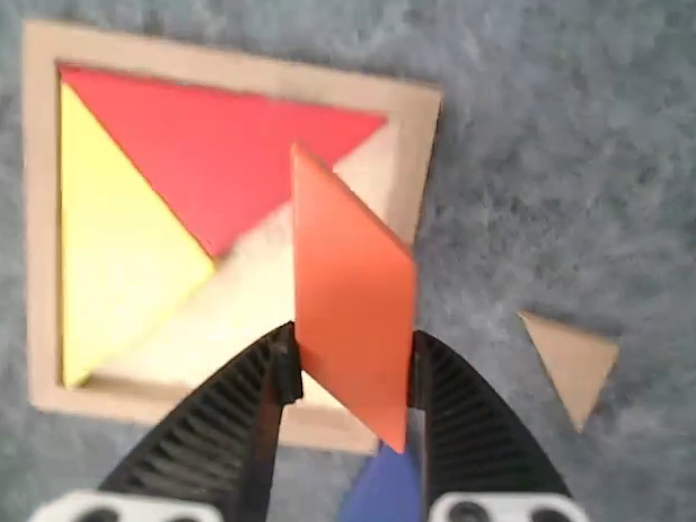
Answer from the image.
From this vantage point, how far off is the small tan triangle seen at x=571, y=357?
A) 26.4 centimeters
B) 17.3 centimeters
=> B
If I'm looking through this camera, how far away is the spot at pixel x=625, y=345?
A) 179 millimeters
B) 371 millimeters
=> A
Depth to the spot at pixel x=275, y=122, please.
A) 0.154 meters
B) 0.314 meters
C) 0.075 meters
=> A
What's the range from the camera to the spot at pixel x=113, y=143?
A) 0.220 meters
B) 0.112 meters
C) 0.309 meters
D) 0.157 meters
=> D
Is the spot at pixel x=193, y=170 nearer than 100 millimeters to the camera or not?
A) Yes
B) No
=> B
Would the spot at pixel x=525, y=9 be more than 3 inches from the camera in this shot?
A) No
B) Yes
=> B
